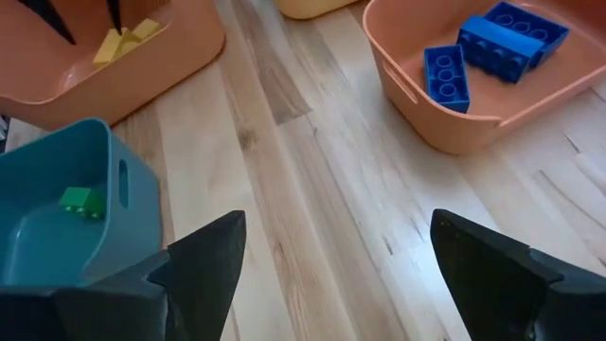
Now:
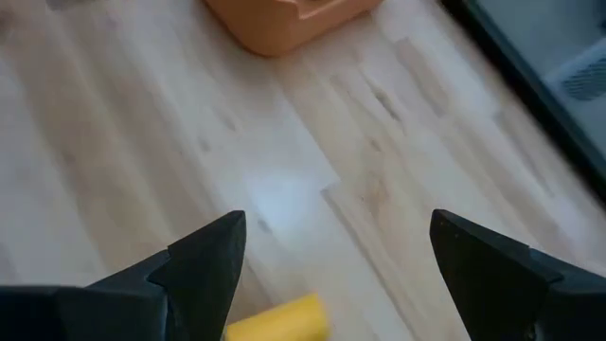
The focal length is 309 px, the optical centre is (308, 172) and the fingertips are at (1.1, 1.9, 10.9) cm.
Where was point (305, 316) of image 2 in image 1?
out of view
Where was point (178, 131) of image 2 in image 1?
[366, 230]
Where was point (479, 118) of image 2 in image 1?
out of view
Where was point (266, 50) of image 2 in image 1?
[454, 150]
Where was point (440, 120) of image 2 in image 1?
out of view
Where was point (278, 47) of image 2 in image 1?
[469, 148]
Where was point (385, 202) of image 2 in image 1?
out of view
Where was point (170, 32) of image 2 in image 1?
[362, 135]
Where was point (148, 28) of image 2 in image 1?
[344, 133]
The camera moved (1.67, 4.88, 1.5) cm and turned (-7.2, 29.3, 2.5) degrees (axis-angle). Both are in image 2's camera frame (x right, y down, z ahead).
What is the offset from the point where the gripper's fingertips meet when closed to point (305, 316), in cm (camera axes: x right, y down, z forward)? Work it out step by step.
In image 1: out of view, so can't triangulate
Depth ≈ 19.2 cm
Right of the camera = (x − centre x) × depth / focal length = (305 − 308) × 19.2 / 309 = -0.2 cm
Down from the camera = (y − centre y) × depth / focal length = (316 − 172) × 19.2 / 309 = 8.9 cm
From the fingertips = (right, down, depth) − fingertips = (-0.2, 8.9, 19.2) − (1.1, 1.9, 10.9) = (-1.3, 7.0, 8.3) cm
Between the fingers? no
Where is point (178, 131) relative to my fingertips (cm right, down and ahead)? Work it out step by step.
In image 1: (366, 230)
Lens distortion: small
With the camera's turn undone = (366, 230) rotated by (7.2, -29.3, -2.5) degrees = (206, 192)
Parallax in y = 192 − 131 = 61 px
Pixels from centre = 192 − 172 = 20 px
Depth = (focal length × move down − pixels from centre × move ahead) / parallax = (309 × 4.88 − 20 × 1.5) / 61 = (1507.92 − 30) / 61 = 1477.92 / 61 = 24.2 cm
Right of the camera = (x − centre x) × depth / focal length = (178 − 308) × 24.2 / 309 = -10.2 cm
Down from the camera = (y − centre y) × depth / focal length = (131 − 172) × 24.2 / 309 = -3.2 cm
From the fingertips = (right, down, depth) − fingertips = (-10.2, -3.2, 24.2) − (1.1, 1.9, 10.9) = (-11.3, -5.1, 13.3) cm
Between the fingers? no
